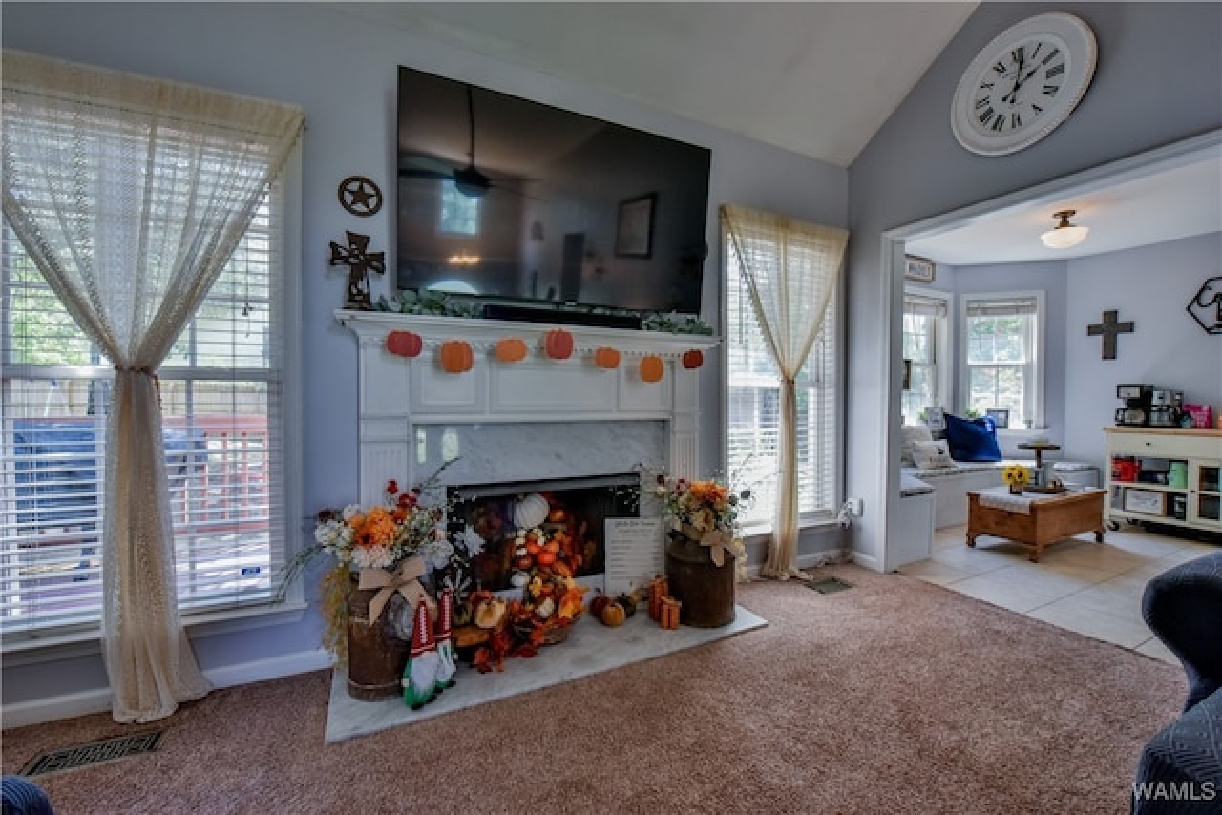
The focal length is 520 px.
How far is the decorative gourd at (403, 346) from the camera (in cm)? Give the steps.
Edges: (384, 344), (423, 344)
Physical size ≈ 16.1 cm
Size in pixels = 423 − 384 = 39 px
Depth = focal length × physical size / size in pixels = 520 × 16.1 / 39 = 214.7 cm
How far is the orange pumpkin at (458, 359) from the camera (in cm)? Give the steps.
Edges: (437, 356), (474, 356)
Physical size ≈ 16.0 cm
Size in pixels = 474 − 437 = 37 px
Depth = focal length × physical size / size in pixels = 520 × 16.0 / 37 = 224.9 cm
